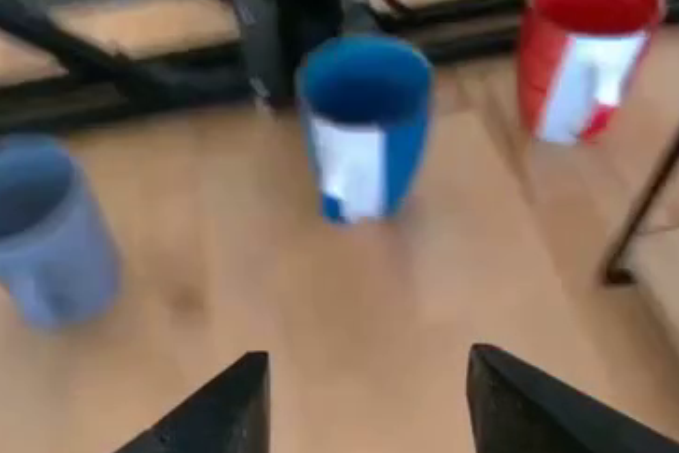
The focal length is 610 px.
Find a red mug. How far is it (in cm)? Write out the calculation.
Pixel: (595, 4)
Edges: (523, 23), (629, 77)
Apparent size = sqrt((629 - 523)**2 + (77 - 23)**2) = 119 px
Actual size ~ 7.8 cm
Depth = focal length * actual size / apparent size = 610 * 7.8 / 119 = 40.0 cm
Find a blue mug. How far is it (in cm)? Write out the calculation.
Pixel: (364, 77)
Edges: (364, 36), (364, 219)
Apparent size = 219 - 36 = 183 px
Actual size ~ 12.0 cm
Depth = focal length * actual size / apparent size = 610 * 12.0 / 183 = 40.0 cm
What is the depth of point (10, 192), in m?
0.38
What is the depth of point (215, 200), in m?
0.47
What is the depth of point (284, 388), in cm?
38.2
